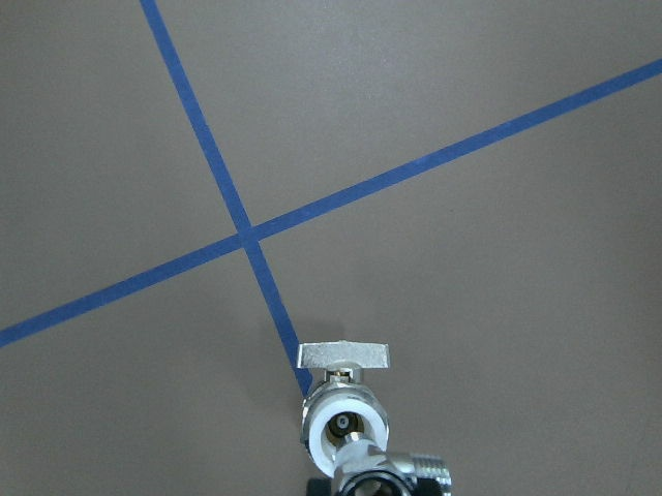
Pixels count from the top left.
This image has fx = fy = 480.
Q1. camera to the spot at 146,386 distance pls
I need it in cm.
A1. 29.5 centimetres

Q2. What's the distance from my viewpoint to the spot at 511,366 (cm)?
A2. 30.0 centimetres

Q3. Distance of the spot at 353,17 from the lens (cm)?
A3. 33.7 centimetres

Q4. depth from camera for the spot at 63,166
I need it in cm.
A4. 31.7 centimetres

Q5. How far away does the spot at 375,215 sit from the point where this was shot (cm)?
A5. 31.4 centimetres

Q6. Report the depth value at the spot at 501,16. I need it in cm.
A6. 33.8 centimetres

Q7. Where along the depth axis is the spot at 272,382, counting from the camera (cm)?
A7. 29.6 centimetres

